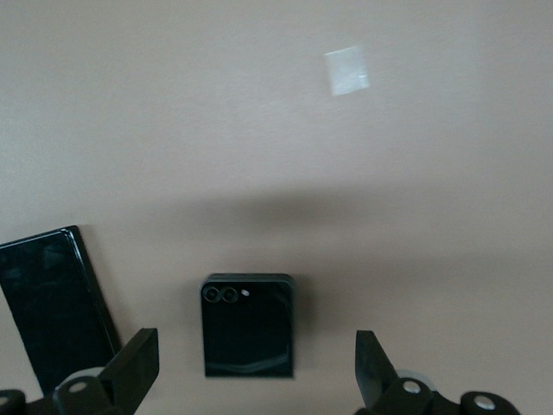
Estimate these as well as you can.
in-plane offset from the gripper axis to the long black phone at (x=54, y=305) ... 6.6 inches to the left / 0.8 inches down.
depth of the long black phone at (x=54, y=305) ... 10.3 inches.
